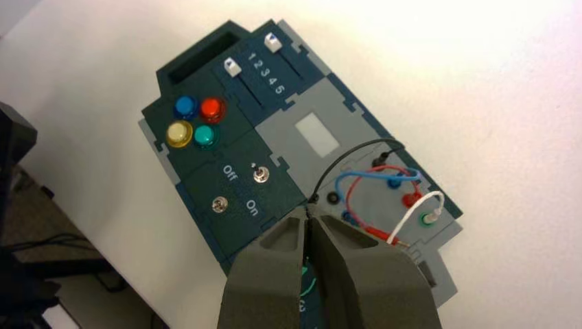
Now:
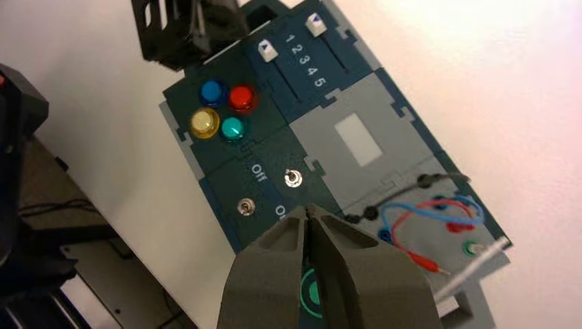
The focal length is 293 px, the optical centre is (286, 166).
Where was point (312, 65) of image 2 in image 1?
[272, 76]
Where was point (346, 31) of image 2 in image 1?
[300, 46]
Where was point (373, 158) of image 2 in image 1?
[331, 149]
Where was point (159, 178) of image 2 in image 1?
[142, 196]
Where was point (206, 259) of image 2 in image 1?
[188, 269]
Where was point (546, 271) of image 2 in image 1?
[508, 246]
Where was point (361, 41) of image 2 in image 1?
[312, 52]
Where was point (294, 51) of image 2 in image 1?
[255, 66]
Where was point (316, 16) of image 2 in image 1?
[272, 35]
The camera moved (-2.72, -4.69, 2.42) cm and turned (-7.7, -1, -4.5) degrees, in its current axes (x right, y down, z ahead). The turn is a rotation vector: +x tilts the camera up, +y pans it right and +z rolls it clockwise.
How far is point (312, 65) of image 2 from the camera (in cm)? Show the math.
Same point in image 1: (272, 76)
Lens distortion: small
Corrected for the turn = (272, 76) rotated by (7.7, 1, 4.5) degrees = (286, 30)
Disparity in y = 30 - 65 = -35 px
Pixels from centre = 30 - 166 = -136 px
Depth = (focal length × move down - pixels from centre × move ahead) / disparity = (293 × (-4.69) - (-136) × 2.42) / (-35) = (-1374.17 - (-329.12)) / (-35) = -1045.05 / (-35) = 29.9 cm
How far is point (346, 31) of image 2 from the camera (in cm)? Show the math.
Same point in image 1: (300, 46)
Lens distortion: small
Corrected for the turn = (300, 46) rotated by (7.7, 1, 4.5) degrees = (318, -1)
Disparity in y = -1 - 31 = -32 px
Pixels from centre = -1 - 166 = -167 px
Depth = (focal length × move down - pixels from centre × move ahead) / disparity = (293 × (-4.69) - (-167) × 2.42) / (-32) = (-1374.17 - (-404.14)) / (-32) = -970.03 / (-32) = 30.3 cm
